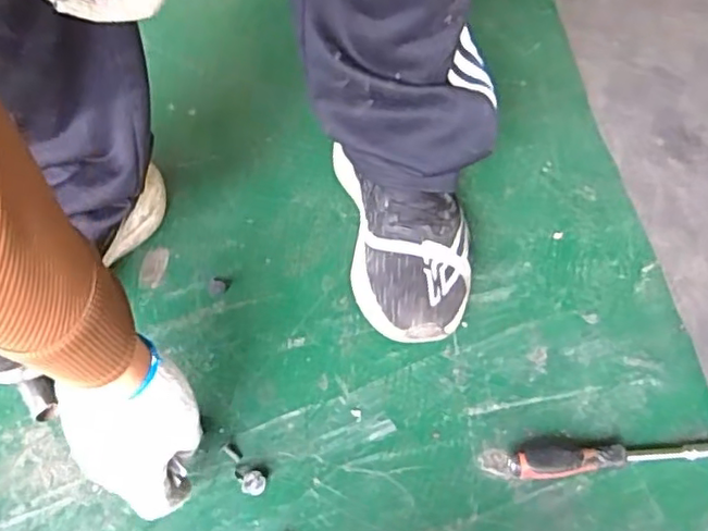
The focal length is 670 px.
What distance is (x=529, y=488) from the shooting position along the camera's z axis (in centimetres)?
53.4

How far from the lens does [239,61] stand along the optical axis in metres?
0.851

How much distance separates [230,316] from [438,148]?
0.242m

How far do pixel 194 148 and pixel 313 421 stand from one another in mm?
347

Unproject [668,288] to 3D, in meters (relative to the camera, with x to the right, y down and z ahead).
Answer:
(0.291, 0.024, 0.640)

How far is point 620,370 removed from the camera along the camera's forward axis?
0.600 metres

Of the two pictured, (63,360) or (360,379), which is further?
(360,379)

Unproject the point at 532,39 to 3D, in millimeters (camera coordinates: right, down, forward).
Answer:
(211, -265, 850)

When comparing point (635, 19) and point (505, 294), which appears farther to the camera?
point (635, 19)

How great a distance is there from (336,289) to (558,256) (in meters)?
0.221

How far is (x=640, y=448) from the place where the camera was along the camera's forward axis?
0.550 m

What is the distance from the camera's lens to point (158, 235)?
2.237 feet

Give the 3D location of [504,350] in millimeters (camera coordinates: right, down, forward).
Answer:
(135, 79, 608)

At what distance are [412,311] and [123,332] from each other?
0.265m

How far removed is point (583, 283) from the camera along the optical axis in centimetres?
65.3

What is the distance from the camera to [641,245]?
2.210 feet

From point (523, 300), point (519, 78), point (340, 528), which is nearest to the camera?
point (340, 528)

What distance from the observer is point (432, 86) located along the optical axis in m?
0.575

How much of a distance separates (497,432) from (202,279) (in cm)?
31.2

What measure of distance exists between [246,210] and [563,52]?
0.428m

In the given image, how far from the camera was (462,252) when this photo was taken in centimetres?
61.6

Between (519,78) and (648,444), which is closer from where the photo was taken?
(648,444)

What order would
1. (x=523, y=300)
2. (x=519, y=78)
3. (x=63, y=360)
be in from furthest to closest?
(x=519, y=78)
(x=523, y=300)
(x=63, y=360)
